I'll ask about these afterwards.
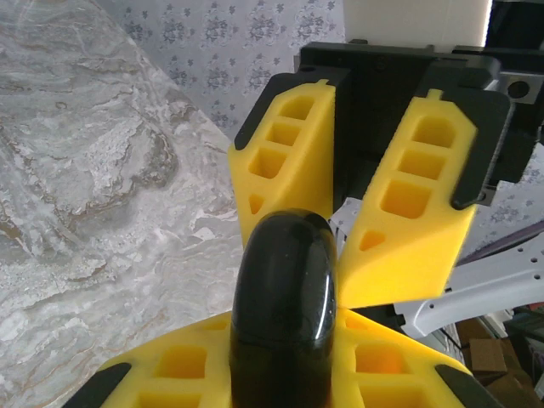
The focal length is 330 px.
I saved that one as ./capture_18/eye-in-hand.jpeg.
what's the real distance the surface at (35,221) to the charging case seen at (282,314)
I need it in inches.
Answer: 13.4 inches
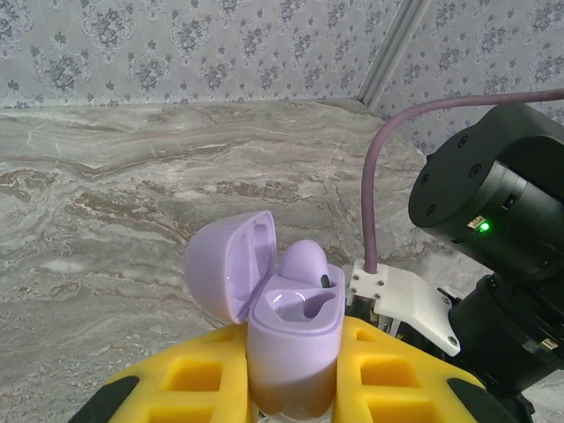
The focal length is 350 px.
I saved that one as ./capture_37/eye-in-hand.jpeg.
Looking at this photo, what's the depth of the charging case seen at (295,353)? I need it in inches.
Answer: 2.6 inches
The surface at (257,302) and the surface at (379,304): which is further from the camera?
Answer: The surface at (379,304)
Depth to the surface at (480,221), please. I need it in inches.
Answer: 5.9 inches
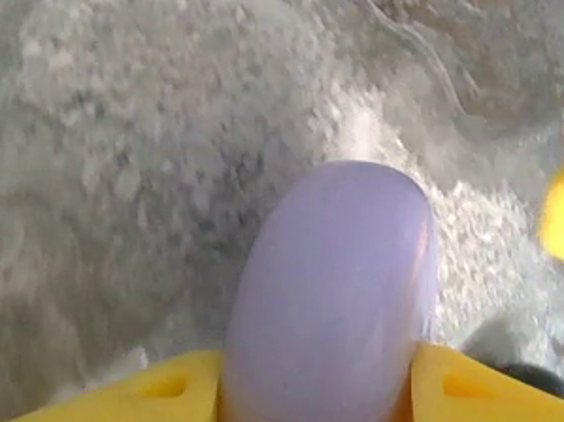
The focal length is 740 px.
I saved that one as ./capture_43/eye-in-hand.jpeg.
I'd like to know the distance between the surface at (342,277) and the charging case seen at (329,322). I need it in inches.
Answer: 0.2 inches
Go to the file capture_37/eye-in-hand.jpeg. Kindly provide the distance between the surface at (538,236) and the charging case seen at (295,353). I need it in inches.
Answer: 5.4 inches
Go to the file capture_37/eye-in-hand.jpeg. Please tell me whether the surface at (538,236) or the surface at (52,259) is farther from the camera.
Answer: The surface at (52,259)
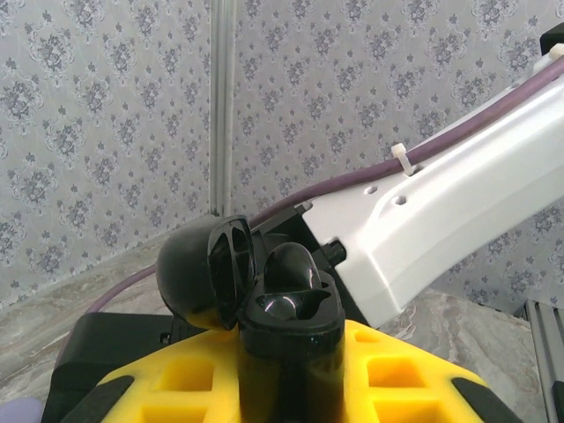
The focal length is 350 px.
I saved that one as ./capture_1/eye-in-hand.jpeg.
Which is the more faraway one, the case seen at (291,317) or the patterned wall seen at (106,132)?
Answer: The patterned wall
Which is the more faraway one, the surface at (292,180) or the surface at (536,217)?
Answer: The surface at (292,180)
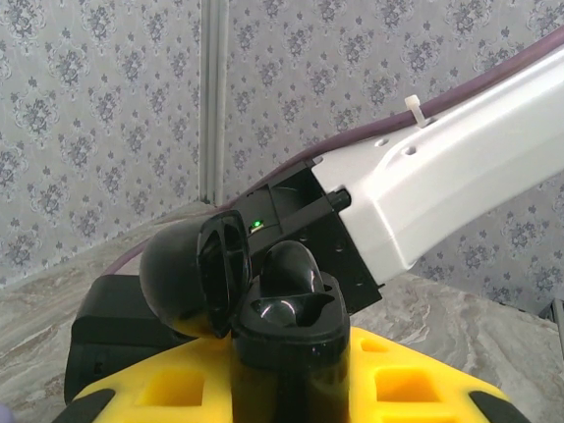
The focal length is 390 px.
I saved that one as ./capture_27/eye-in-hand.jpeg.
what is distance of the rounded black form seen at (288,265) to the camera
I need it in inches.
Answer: 3.1 inches
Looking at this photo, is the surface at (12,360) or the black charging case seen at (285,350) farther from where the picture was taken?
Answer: The surface at (12,360)
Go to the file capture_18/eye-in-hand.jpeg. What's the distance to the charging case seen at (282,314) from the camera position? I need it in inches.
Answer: 2.2 inches
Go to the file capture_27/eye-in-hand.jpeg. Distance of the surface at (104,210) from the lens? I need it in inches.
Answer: 27.5 inches
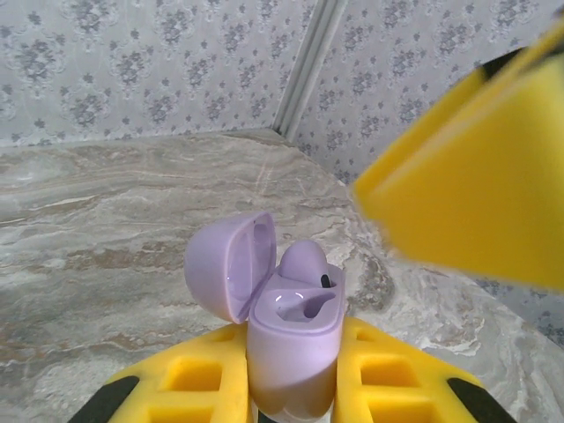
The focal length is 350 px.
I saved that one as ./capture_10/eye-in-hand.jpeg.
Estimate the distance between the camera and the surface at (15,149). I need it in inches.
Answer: 16.5 inches
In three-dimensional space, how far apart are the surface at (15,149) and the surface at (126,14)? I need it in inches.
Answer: 8.7 inches
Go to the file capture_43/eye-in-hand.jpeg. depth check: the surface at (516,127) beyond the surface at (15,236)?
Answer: Yes
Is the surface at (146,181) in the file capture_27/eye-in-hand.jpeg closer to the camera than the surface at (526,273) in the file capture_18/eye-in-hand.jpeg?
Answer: No
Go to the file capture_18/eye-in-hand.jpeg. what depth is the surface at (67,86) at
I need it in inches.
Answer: 16.5 inches
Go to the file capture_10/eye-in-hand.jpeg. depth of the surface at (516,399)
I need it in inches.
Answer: 15.2 inches
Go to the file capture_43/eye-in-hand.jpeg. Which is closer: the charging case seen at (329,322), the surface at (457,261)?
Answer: The charging case seen at (329,322)
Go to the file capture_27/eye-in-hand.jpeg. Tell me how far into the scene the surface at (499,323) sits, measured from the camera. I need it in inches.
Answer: 22.7 inches
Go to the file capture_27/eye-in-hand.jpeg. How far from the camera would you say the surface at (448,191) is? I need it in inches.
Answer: 7.0 inches
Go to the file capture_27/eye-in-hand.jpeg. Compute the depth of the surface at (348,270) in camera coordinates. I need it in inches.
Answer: 7.0 inches
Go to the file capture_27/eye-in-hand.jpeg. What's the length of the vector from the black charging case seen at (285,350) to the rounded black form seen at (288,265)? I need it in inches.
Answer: 0.8 inches
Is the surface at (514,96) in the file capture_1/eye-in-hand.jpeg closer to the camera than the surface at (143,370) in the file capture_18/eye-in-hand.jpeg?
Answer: No
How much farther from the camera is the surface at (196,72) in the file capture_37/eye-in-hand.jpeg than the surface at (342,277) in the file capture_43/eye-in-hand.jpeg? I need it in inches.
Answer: 19.6 inches
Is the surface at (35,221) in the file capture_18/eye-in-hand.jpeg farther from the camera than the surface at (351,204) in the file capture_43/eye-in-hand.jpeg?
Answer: Yes
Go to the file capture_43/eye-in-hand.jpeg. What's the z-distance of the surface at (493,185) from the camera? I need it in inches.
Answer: 6.8 inches
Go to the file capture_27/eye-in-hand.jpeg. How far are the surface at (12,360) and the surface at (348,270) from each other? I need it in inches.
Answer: 17.7 inches
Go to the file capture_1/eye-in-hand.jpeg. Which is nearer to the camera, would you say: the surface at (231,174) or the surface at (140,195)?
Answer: The surface at (140,195)
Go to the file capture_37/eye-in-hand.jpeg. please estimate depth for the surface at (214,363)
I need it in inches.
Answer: 2.7 inches
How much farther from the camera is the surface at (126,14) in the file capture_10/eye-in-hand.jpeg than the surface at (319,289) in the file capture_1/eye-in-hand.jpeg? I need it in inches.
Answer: 14.7 inches
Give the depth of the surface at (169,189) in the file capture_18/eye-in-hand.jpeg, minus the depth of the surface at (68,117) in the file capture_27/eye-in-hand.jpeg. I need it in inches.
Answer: -5.4 inches
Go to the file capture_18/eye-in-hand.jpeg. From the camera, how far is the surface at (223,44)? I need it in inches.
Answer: 24.4 inches
